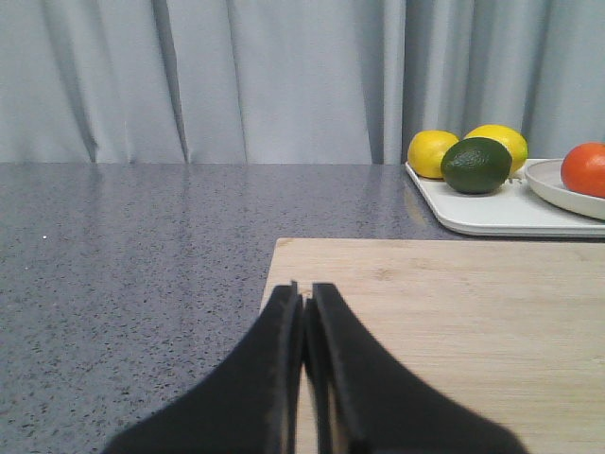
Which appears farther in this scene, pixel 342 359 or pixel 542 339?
pixel 542 339

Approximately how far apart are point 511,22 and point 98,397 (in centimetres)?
66.7

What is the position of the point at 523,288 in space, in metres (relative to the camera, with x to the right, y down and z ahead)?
(0.145, 0.054, 0.308)

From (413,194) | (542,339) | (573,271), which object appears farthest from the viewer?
(413,194)

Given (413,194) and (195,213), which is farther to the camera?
(413,194)

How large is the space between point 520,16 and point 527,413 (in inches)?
23.27

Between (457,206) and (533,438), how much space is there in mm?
338

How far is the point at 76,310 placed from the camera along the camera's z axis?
311mm

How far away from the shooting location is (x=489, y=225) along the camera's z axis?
1.380ft

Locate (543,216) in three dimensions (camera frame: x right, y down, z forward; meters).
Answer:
(0.245, 0.010, 0.478)

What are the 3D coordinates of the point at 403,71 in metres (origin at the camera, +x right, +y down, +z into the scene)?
(0.144, -0.194, 0.672)

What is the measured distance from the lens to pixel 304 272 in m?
0.33

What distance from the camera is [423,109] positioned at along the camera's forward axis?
70.0cm

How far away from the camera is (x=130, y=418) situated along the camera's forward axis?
220 millimetres

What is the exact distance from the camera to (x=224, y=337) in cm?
28.1

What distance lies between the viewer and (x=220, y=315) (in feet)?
1.00

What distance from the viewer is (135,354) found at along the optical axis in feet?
0.87

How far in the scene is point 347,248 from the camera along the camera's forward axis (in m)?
0.36

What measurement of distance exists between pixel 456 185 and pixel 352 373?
488 millimetres

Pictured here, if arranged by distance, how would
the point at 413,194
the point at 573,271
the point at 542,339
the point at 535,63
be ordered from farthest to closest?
1. the point at 535,63
2. the point at 413,194
3. the point at 573,271
4. the point at 542,339

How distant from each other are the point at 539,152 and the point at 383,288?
1.781 feet

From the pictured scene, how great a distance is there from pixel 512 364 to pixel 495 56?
558 mm
